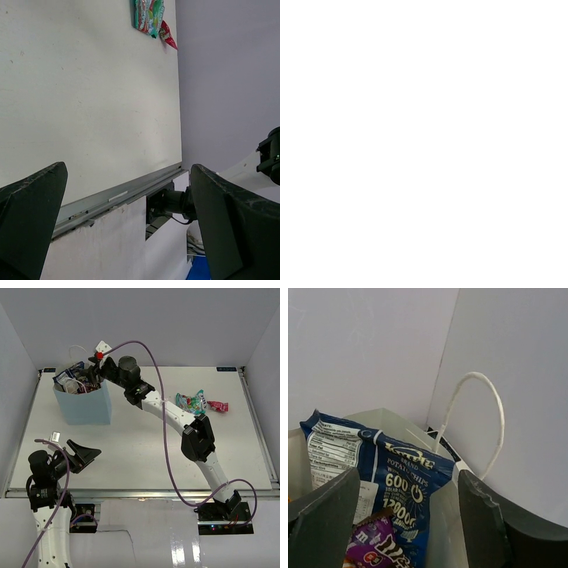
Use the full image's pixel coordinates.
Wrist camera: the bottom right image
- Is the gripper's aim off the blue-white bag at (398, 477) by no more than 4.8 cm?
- No.
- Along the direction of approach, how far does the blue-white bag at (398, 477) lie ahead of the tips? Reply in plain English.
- Moving straight along its axis, the tool tip reaches the level of the blue-white bag at (398, 477) after 4.6 cm.
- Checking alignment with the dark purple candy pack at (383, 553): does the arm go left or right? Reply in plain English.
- For alignment with the dark purple candy pack at (383, 553), the direction of travel is left.
